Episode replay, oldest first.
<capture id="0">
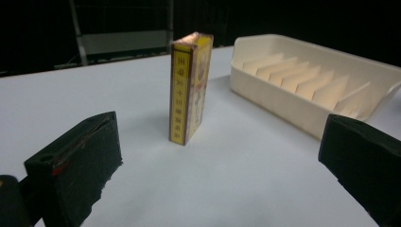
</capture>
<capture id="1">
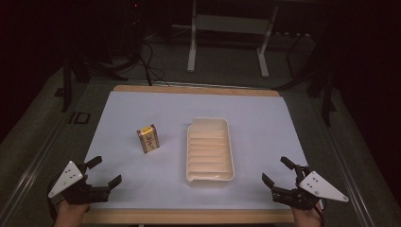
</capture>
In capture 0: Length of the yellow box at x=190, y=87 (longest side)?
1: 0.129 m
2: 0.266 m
1

